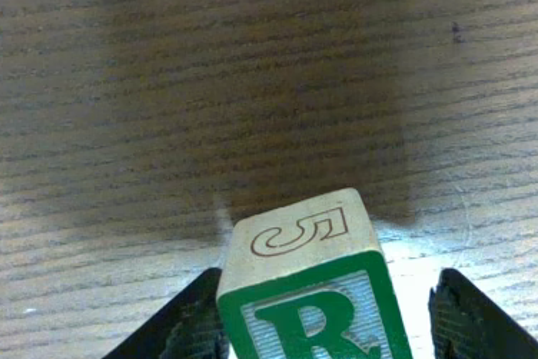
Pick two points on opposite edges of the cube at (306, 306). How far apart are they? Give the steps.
True size ≈ 3.0 cm
Edges: (227, 331), (390, 281)
Size in the image = √((390 − 227)² + (331 − 281)²) = 170 px
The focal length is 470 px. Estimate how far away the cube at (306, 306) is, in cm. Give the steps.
Distance = focal length × true size / size in the image = 470 × 3.0 / 170 = 8.3 cm
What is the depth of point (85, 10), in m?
0.094
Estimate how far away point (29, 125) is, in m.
0.099
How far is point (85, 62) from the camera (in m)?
0.097
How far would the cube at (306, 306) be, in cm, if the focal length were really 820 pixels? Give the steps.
Distance = focal length × true size / size in the image = 820 × 3.0 / 170 = 14.5 cm
